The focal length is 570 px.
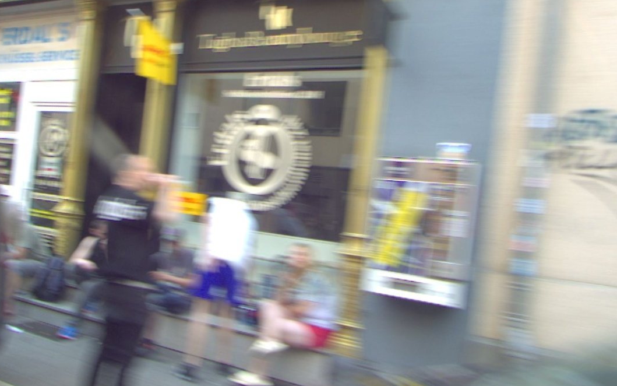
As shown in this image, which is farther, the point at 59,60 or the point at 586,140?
the point at 59,60

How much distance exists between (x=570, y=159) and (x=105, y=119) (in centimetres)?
486

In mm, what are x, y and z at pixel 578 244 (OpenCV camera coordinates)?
(1884, 361, 4315)

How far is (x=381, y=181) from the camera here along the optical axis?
457cm

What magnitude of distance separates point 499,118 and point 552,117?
0.35m

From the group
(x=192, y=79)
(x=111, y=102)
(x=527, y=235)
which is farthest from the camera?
(x=111, y=102)

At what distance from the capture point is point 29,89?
7.08 m

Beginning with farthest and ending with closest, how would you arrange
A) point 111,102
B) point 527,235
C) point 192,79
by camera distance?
point 111,102
point 192,79
point 527,235

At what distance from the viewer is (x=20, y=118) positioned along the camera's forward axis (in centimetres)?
837

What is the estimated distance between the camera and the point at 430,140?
187 inches

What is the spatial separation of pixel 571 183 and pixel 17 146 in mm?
6212

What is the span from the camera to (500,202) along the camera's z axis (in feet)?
14.8

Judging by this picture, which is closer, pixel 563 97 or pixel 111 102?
pixel 563 97

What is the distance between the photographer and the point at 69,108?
677 cm

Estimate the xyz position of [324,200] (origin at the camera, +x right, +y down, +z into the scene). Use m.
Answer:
(0.26, 0.14, 10.40)

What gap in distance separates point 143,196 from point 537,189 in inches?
108

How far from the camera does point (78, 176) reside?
251 inches

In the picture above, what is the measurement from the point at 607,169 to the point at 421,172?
4.00 ft

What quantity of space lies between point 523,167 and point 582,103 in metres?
0.56

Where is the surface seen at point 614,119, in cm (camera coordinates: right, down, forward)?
(209, -48, 429)

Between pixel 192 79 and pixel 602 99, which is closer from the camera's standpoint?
pixel 602 99

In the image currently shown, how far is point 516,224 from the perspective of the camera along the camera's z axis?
4464mm

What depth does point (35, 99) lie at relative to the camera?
6.99 m
